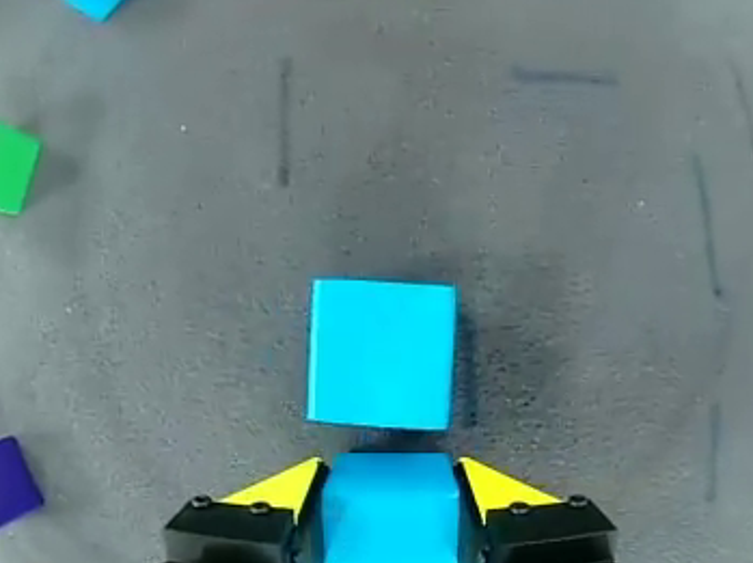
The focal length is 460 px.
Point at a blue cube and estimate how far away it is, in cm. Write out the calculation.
Location: (380, 335)
Endpoints: (377, 428), (385, 283)
Apparent size = √((385 − 377)² + (428 − 283)²) = 145 px
Actual size ≈ 2.9 cm
Distance from the camera = focal length × actual size ÷ apparent size = 460 × 2.9 ÷ 145 = 9.2 cm
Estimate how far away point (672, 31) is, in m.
0.122
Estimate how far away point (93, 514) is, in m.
0.119
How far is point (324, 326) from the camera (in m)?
0.089
